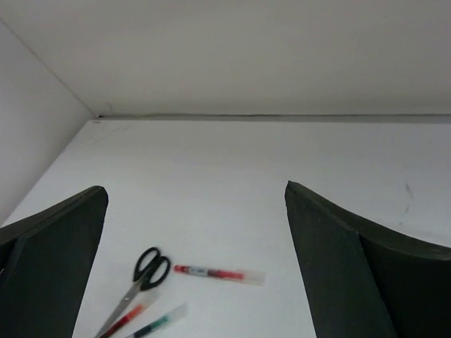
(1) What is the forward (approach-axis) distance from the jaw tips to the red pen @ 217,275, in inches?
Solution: 2.6 inches
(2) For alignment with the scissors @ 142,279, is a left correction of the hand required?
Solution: Yes
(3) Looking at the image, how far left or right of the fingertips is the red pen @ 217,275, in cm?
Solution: 2.1 centimetres to the right
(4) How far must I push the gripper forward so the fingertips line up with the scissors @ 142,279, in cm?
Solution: 7.5 centimetres
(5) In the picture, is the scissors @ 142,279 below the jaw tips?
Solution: Yes
